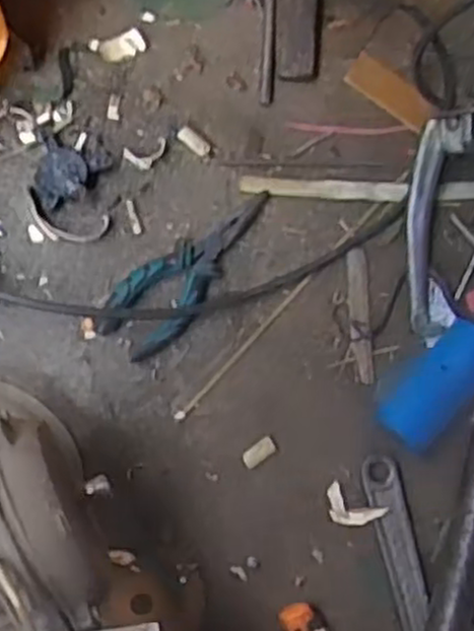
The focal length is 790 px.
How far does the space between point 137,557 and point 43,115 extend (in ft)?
1.13

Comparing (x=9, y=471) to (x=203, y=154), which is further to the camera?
(x=203, y=154)

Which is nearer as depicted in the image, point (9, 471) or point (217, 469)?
point (9, 471)

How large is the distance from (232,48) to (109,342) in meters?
0.25

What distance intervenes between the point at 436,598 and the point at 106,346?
0.33 m

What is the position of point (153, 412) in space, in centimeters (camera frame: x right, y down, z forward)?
(-6.4, 7.5, 61.2)

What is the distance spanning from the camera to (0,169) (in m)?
0.61

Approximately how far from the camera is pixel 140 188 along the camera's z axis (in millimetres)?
630

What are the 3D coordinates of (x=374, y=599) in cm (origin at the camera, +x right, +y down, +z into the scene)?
(11.0, 22.8, 61.5)

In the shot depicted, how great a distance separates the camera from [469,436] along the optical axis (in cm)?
62.4

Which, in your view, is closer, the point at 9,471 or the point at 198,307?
the point at 9,471

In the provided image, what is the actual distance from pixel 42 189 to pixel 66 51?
10.7 cm

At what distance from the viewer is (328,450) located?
62.4 cm

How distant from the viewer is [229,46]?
0.65 metres

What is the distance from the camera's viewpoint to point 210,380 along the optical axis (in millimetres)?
618

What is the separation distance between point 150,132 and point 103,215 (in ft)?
0.25

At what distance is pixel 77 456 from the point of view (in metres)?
0.60

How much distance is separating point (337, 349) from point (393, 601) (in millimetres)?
207

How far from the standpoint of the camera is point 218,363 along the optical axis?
62.1cm

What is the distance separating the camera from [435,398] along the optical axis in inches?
23.87

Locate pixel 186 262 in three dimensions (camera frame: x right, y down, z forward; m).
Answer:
(-0.038, -0.040, 0.613)
